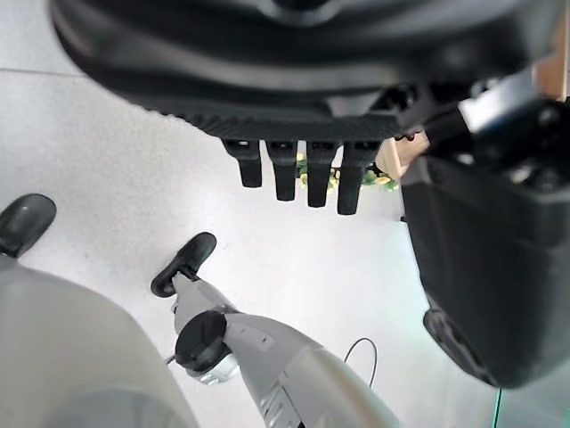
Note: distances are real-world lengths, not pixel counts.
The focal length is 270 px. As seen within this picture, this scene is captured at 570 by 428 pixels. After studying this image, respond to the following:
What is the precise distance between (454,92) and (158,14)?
5.4 cm

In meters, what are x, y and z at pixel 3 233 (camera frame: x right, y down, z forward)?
(-0.498, 0.018, 0.449)

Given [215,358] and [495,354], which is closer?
[495,354]

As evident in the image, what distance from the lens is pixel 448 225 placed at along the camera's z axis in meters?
0.063

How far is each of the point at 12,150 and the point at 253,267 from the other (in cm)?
54.5

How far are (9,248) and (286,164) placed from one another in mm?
588

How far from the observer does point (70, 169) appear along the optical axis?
50.6 cm

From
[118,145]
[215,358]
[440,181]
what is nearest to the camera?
[440,181]

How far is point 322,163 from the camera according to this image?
0.137m

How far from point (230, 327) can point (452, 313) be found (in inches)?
13.05

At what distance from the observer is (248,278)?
0.774 meters

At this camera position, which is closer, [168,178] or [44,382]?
[44,382]

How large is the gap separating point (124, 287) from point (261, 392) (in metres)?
0.468

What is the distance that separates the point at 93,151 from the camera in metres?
0.525

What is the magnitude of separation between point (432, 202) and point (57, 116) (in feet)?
2.136

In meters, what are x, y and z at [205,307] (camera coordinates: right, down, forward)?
(-0.152, 0.139, 0.445)

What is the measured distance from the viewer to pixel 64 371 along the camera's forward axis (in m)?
0.172

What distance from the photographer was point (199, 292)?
0.493 metres

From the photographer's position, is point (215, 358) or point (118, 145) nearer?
point (215, 358)

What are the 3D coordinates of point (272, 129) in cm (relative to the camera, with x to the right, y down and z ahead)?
(-0.7, -2.5, 7.3)

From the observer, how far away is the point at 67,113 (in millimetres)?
491

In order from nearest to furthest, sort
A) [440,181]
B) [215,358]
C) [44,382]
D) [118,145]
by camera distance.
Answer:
[440,181]
[44,382]
[215,358]
[118,145]

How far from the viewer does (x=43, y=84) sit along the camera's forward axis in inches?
18.20
